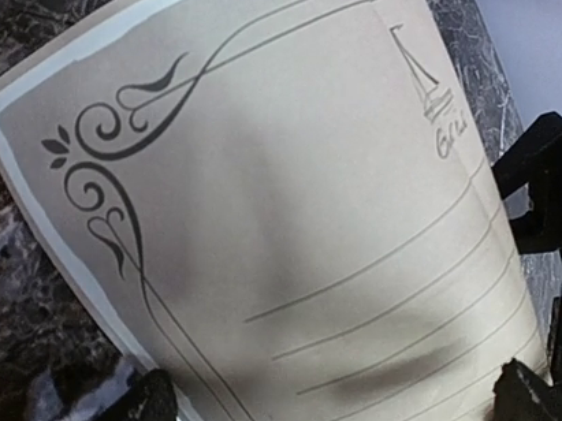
Prompt: Is the paper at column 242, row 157 to your left, gripper-wise?
Response: Yes.

Prompt: What advance is still needed to bring the fingertips level with the paper? [centimetres] Roughly is fine. Write numbers in words.
Response: One centimetre.

Prompt: In the wrist-mounted camera's picture, how far above or below the tool's aim does the paper appear? [centimetres] Roughly is fine. Write numbers in words.
Response: Five centimetres up.

